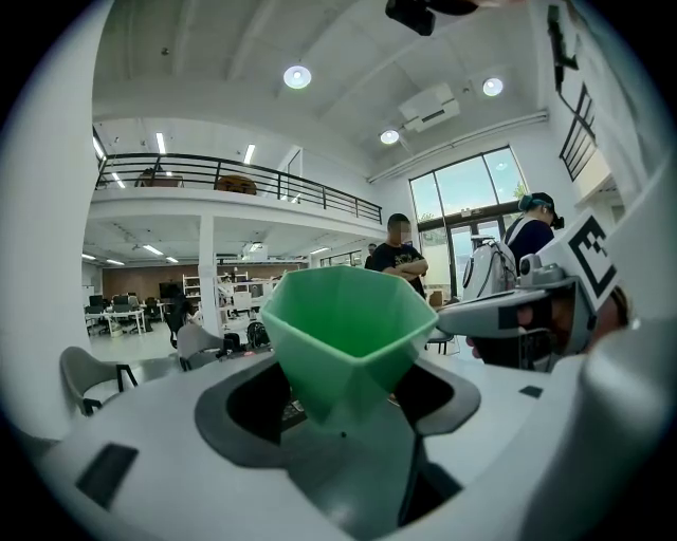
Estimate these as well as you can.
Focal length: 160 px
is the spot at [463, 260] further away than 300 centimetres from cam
yes
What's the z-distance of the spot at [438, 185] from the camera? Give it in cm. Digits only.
432.6
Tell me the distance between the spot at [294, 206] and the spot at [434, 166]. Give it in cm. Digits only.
474.8
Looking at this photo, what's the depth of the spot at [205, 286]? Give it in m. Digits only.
2.200
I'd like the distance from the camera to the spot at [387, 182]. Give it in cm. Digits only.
544.5
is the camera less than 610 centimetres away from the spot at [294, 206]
yes
